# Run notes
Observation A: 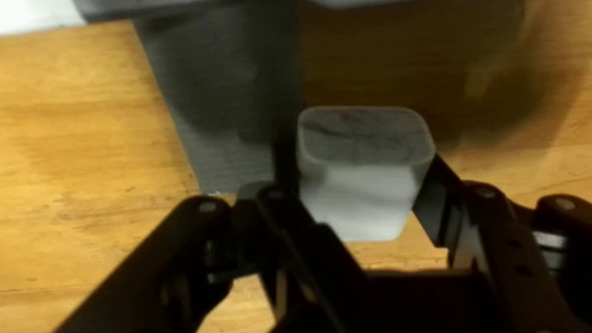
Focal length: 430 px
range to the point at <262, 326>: 0.278 m
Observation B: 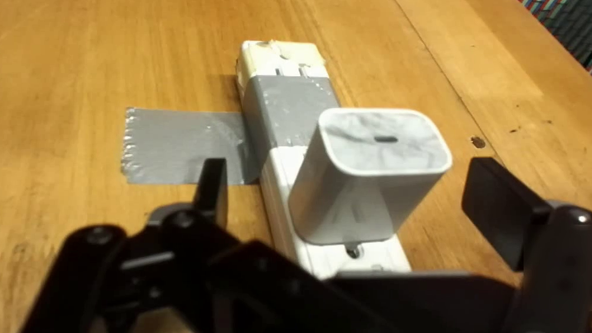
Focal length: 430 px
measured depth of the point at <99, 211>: 0.178 m
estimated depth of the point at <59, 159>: 0.188 m
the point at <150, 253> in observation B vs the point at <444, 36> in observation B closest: the point at <150, 253> in observation B
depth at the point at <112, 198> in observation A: 0.181 m
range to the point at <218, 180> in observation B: 0.132 m
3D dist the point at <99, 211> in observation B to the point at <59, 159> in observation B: 0.034 m
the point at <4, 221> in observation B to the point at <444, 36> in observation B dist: 0.319 m
